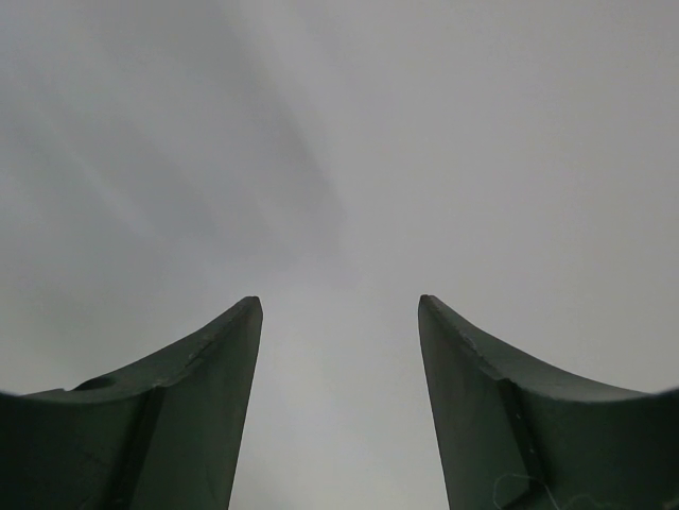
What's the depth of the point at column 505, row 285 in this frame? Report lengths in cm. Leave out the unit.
26.3
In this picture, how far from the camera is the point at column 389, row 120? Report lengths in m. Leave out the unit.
0.219
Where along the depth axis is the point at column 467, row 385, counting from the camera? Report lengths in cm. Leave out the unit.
9.5
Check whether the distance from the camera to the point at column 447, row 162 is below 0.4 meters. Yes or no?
yes
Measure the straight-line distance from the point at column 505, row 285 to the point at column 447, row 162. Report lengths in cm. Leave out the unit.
8.9
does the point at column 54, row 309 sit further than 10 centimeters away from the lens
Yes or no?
yes
